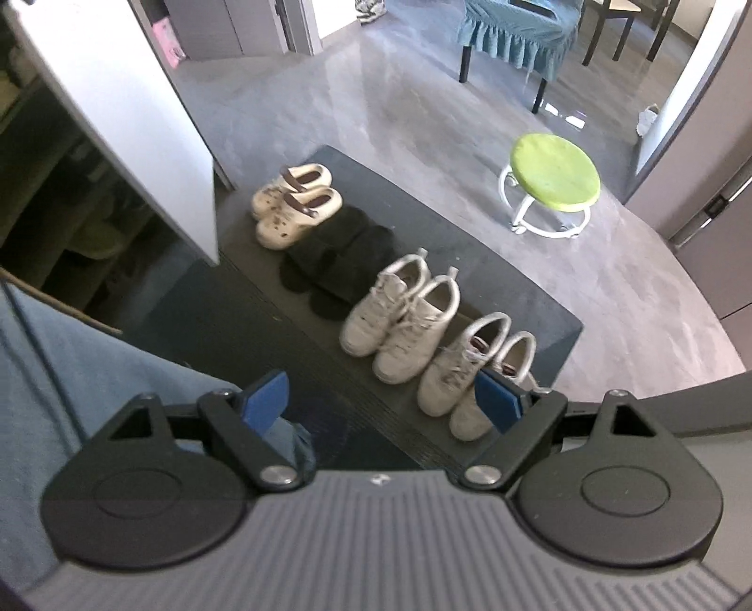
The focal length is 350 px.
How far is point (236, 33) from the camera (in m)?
1.229
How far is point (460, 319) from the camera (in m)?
0.843
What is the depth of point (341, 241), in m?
0.891
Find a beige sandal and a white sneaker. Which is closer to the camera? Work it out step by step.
Beige sandal: pixel (304, 211), depth ≈ 88.2 cm
White sneaker: pixel (366, 327), depth ≈ 77.7 cm
Compare the depths: 77.7 < 88.2
Closer to the camera: white sneaker
